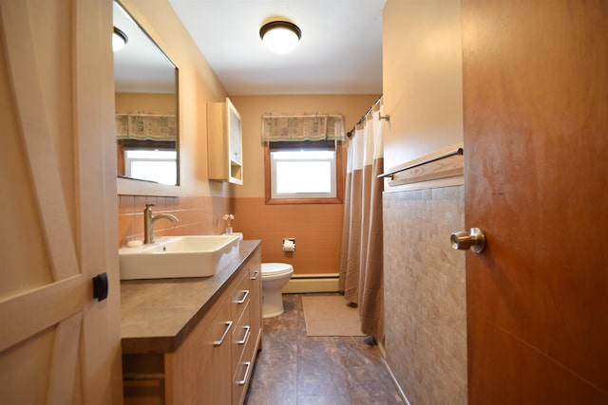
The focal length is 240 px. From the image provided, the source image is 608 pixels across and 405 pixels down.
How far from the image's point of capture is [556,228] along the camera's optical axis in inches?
16.4

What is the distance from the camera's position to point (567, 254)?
401 mm

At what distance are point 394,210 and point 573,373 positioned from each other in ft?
3.35

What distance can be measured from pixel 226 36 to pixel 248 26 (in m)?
0.22

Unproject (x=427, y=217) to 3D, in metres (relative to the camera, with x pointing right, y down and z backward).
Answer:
(0.53, 0.07, -1.03)

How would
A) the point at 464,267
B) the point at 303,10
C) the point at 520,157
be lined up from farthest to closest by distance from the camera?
the point at 303,10 → the point at 464,267 → the point at 520,157

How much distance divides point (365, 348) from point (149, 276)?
162 centimetres

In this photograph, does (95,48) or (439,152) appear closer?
(95,48)

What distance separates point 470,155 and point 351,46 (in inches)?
71.3

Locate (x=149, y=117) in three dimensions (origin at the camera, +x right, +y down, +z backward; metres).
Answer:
(-0.84, -0.47, -1.31)

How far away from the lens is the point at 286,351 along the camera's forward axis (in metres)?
1.81

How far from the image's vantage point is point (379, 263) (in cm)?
186

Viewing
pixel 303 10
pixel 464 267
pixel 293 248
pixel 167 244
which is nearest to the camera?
pixel 464 267

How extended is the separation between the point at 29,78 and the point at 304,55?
214 centimetres

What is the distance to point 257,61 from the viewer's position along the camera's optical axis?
2207 millimetres

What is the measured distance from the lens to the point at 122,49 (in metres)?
1.13

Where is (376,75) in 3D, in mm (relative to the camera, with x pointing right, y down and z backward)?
(755, -1323, -2500)

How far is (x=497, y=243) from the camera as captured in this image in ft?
1.79

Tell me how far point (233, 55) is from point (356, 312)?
8.77 feet

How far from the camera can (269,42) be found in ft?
5.86

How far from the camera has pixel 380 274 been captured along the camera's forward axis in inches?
73.7

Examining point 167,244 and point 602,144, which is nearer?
point 602,144

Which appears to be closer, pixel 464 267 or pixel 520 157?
pixel 520 157
